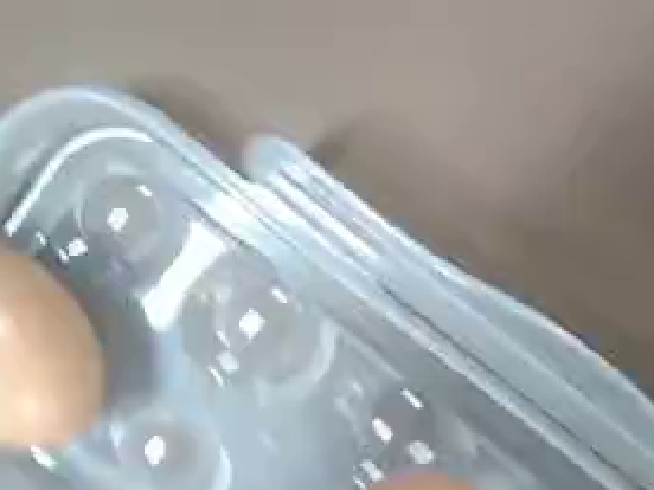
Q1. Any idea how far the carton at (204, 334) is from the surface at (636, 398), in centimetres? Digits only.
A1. 12

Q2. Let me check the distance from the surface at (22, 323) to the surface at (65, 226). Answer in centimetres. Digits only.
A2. 4

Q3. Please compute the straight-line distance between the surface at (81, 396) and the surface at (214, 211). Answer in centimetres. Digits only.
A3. 6

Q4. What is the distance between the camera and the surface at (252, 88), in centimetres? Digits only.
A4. 26

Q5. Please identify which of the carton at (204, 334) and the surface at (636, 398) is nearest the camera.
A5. surface at (636, 398)

